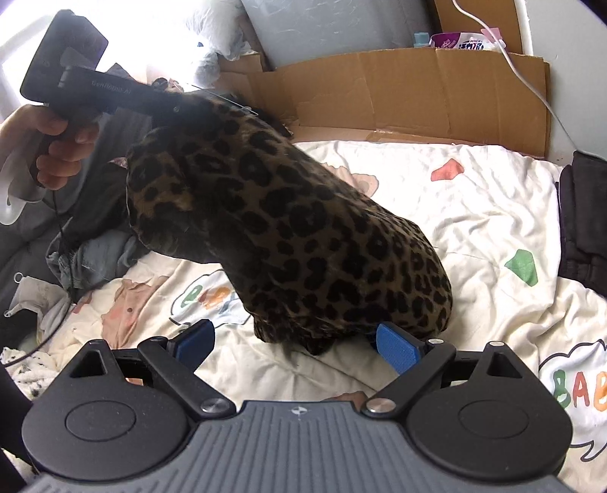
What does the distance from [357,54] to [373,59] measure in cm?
4.5

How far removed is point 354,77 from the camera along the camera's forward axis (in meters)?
0.606

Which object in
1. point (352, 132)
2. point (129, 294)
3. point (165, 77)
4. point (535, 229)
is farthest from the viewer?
point (165, 77)

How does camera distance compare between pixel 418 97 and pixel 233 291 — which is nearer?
pixel 233 291

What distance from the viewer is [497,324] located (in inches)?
9.95

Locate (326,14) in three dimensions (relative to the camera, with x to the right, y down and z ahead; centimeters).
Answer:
(6.7, -61.6, 52.3)

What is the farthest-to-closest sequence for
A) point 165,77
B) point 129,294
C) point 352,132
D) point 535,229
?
point 165,77, point 352,132, point 129,294, point 535,229

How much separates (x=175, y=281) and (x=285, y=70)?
67.9cm

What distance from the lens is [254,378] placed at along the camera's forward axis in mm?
325

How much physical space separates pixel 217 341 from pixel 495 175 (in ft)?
1.735

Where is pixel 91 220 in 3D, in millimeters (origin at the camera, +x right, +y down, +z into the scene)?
(-526, -91, 570)

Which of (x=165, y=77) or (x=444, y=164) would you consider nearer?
(x=444, y=164)

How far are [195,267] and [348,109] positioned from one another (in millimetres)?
573

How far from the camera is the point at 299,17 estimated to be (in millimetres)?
563

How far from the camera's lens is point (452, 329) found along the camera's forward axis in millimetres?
283

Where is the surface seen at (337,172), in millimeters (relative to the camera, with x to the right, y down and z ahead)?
(77, -172, 560)

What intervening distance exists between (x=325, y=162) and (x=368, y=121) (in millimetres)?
213

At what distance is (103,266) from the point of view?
58.4 centimetres

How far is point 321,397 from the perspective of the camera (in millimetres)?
287

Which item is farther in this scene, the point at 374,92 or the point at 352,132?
the point at 352,132

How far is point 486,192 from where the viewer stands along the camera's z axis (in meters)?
0.383

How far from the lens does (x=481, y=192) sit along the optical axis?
0.387 m

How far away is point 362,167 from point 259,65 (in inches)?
20.99
